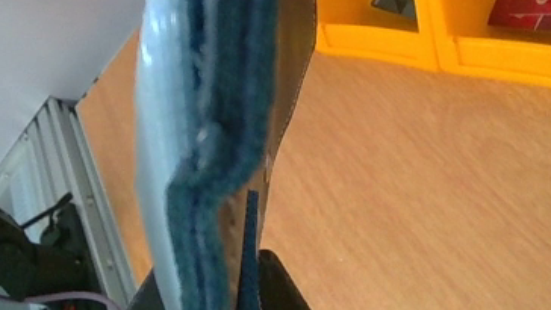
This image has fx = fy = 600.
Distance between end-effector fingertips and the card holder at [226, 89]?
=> 1.7 inches
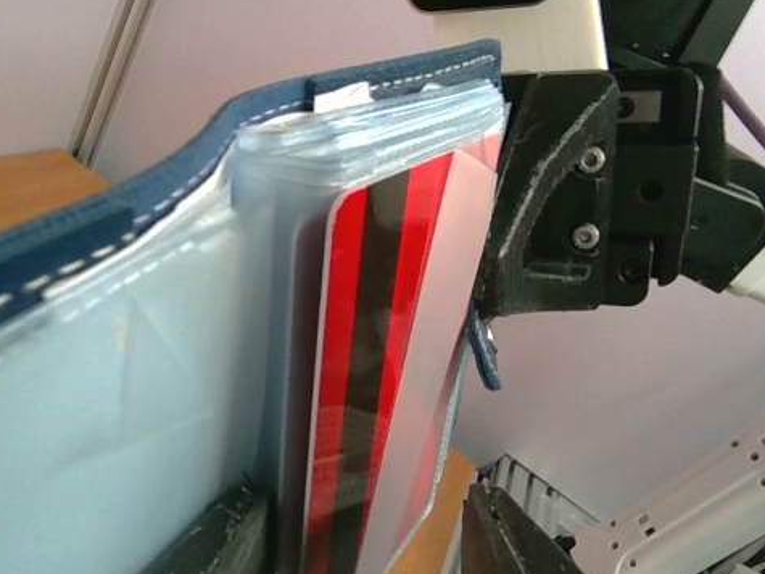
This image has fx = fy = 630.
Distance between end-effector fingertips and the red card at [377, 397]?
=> 0.8 inches
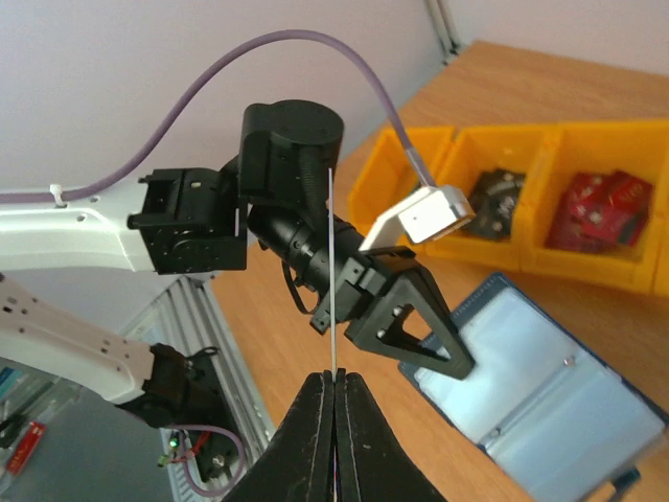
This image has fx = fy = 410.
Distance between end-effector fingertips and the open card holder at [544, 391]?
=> 8.5 inches
